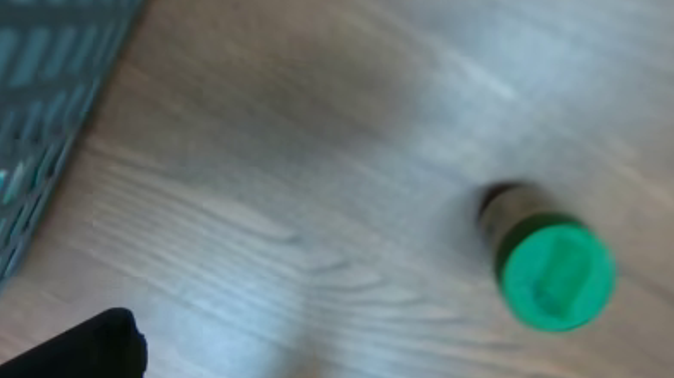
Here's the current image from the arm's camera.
From where this photo was taken, how far away is point (196, 0)? I need it in m. Leave out the unit.
0.360
Please tell me the depth of point (618, 291) as seen from the camera. I need it in m. Leave out the unit.
0.391
As seen in the photo, which lies farther from the camera: point (186, 339) or point (222, 33)?
point (186, 339)
